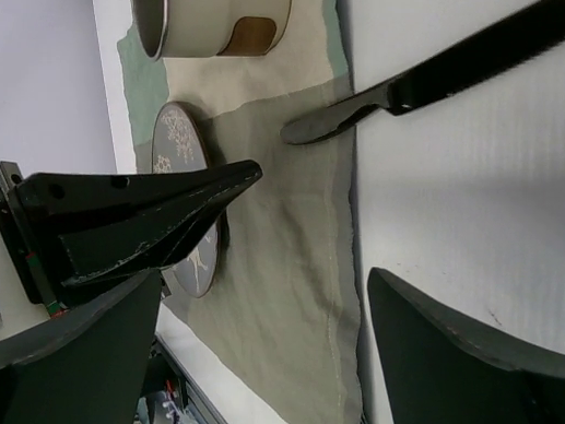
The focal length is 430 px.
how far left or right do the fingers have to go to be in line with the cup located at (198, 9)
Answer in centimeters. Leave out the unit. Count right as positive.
-3.7
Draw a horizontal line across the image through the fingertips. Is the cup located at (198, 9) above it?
yes
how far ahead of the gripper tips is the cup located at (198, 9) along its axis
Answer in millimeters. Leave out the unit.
164
